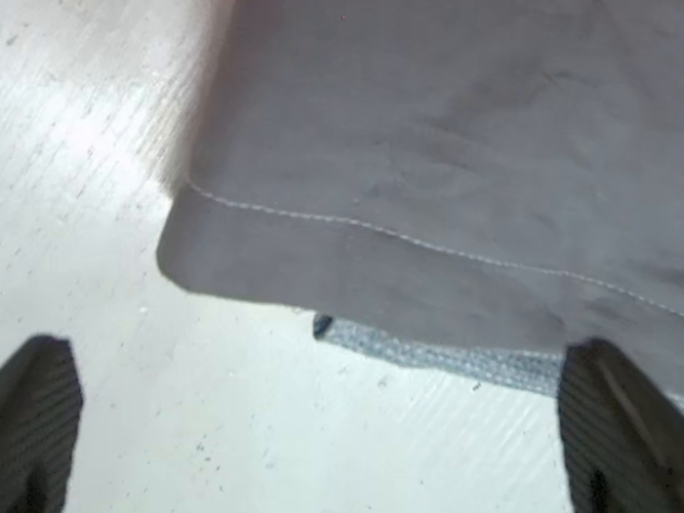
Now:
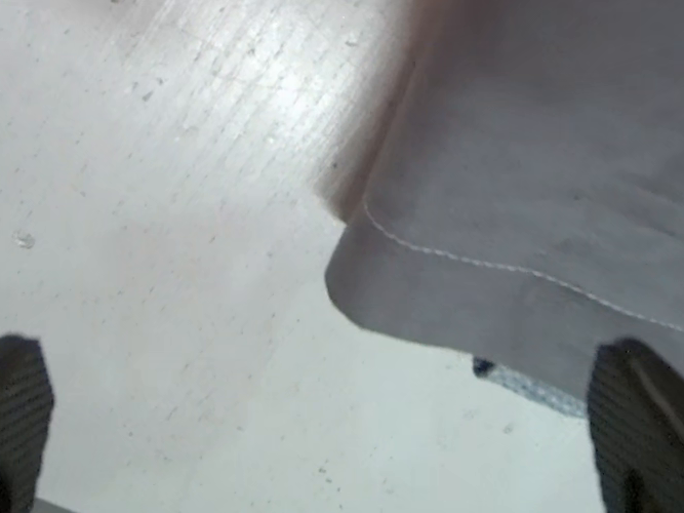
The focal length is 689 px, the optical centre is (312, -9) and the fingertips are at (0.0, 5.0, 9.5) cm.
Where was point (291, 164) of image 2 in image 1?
[159, 109]
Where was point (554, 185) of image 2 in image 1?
[355, 132]
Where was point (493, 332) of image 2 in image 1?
[319, 283]
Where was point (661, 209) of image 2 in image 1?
[454, 145]
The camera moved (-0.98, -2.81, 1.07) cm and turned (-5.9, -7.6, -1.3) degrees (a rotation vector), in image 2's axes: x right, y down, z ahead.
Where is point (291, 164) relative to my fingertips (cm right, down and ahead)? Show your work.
In image 1: (159, 109)
Lens distortion: small
With the camera's turn undone = (159, 109) rotated by (5.9, 7.6, 1.3) degrees = (252, 33)
Disparity in y = 33 − 164 = -131 px
Pixels from centre = 33 − (-9) = 42 px
Depth = (focal length × move down − pixels from centre × move ahead) ÷ disparity = (689 × (-2.81) − 42 × 1.07) ÷ (-131) = (-1936.09 − 44.94) ÷ (-131) = -1981.03 ÷ (-131) = 15.1 cm
Right of the camera ≈ -0.5 cm
Down from the camera ≈ 3.6 cm
Offset = (right, down, depth) − fingertips = (-0.5, 3.6, 15.1) − (0.0, 5.0, 9.5) = (-0.5, -1.4, 5.6) cm
Is that point where the fingertips would close? no
